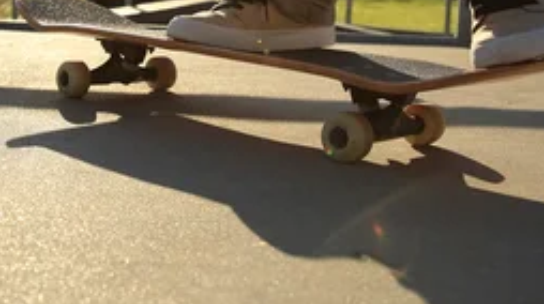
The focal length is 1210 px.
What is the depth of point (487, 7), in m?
1.49
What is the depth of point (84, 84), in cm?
184.7
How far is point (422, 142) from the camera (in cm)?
160.3
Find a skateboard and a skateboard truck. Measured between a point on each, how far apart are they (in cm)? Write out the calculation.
Skateboard: pixel (352, 69), depth ≈ 157.3 cm
Skateboard truck: pixel (380, 125), depth ≈ 154.0 cm
Difference across the image ≈ 7.6 cm
Depth difference = 157.3 - 154.0 = 3.3 cm
Total distance = sqrt(difference across the image^2 + depth difference^2) = sqrt(7.6^2 + 3.3^2) = 8.3 cm
